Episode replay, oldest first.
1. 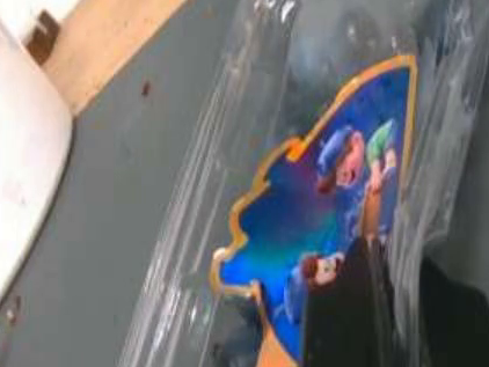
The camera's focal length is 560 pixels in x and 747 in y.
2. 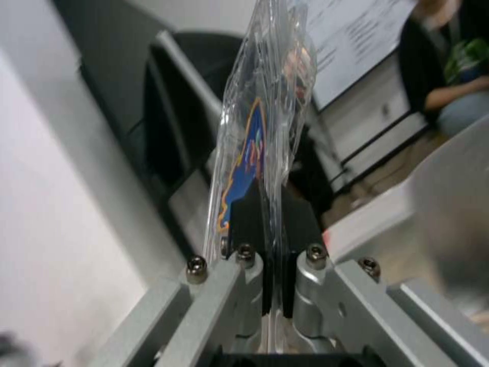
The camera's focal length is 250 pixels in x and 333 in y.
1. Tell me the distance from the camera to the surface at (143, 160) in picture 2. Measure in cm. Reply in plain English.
About 74.1 cm from the camera.
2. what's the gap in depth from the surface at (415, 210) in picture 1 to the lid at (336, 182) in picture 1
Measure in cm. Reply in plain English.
Around 2.1 cm deeper.
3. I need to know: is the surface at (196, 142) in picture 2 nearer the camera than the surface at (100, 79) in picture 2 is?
no
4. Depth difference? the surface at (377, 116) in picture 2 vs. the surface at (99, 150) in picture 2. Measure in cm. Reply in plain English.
Looks like 150.6 cm.
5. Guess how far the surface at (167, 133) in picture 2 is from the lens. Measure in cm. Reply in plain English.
About 85.0 cm.
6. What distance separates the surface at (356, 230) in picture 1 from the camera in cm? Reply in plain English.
Looks like 14.6 cm.
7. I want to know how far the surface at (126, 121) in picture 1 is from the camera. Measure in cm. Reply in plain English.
About 35.5 cm.
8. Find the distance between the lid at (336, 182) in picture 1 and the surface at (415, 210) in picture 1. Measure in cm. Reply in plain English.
I'd say 2.7 cm.
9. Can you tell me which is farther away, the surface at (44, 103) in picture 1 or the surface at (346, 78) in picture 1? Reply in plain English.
The more distant is the surface at (44, 103) in picture 1.
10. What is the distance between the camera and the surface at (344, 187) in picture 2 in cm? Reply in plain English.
Somewhere near 244.5 cm.
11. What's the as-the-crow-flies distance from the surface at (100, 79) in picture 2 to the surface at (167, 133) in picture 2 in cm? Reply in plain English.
Looks like 23.0 cm.
